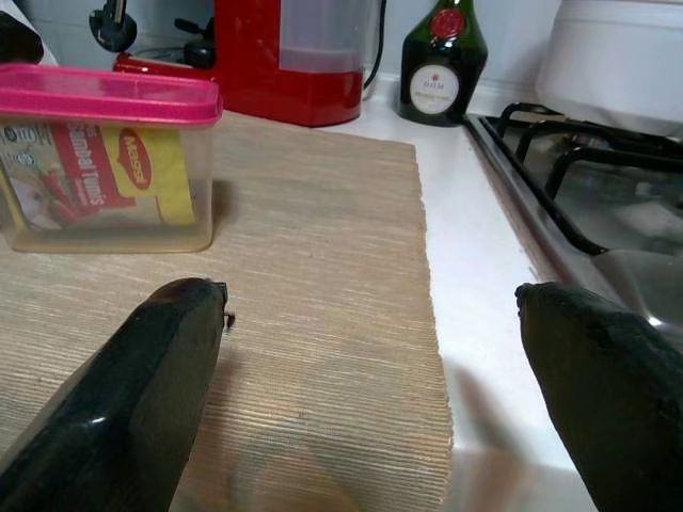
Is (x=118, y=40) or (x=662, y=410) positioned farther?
(x=118, y=40)

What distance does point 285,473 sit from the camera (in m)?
0.121

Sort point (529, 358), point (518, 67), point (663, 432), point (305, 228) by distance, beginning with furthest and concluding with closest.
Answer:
point (518, 67), point (305, 228), point (529, 358), point (663, 432)

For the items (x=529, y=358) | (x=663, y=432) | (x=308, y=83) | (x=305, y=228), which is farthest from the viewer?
(x=308, y=83)

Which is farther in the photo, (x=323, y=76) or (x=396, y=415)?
(x=323, y=76)

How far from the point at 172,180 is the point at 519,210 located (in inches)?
8.53

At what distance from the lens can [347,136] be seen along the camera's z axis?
0.408m

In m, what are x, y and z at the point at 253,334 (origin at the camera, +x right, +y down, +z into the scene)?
(-0.031, 0.030, 0.150)

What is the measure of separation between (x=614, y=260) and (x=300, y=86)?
316 mm

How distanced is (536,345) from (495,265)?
0.441 ft

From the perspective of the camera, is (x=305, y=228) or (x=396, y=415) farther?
(x=305, y=228)

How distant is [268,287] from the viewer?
176 millimetres

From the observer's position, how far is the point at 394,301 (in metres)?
0.179

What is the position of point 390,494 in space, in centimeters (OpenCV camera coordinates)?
(1.3, 6.8, 11.9)

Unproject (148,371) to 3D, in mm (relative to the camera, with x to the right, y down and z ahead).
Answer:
(-28, 18, 61)

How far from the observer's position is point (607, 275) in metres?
0.196

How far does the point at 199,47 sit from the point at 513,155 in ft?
1.053

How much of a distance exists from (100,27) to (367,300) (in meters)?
0.458

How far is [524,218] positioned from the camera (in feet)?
0.893

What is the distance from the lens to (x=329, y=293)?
0.582 ft

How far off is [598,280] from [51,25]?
0.725 m

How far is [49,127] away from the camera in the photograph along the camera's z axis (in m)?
0.157

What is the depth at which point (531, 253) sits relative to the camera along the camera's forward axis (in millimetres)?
236
